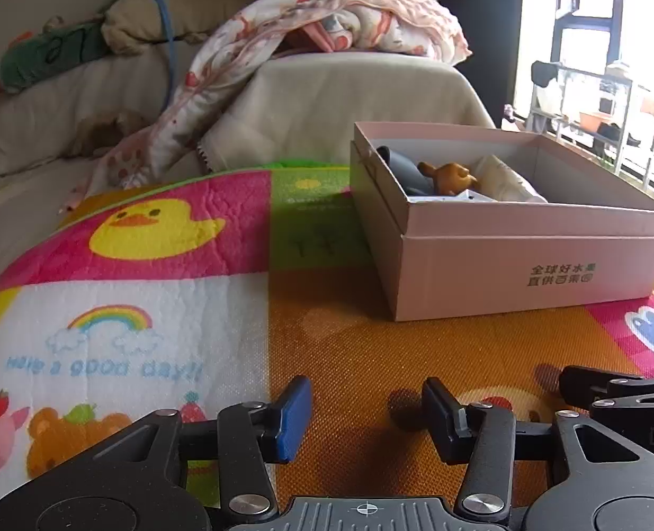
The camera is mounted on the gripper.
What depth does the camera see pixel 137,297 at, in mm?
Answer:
Roughly 228 millimetres
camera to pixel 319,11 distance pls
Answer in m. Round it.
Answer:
Roughly 0.40 metres
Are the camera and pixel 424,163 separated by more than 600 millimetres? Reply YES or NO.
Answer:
NO
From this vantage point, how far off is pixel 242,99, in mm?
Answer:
Roughly 406 millimetres
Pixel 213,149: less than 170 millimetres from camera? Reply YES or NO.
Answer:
NO
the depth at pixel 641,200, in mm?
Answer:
Roughly 216 millimetres
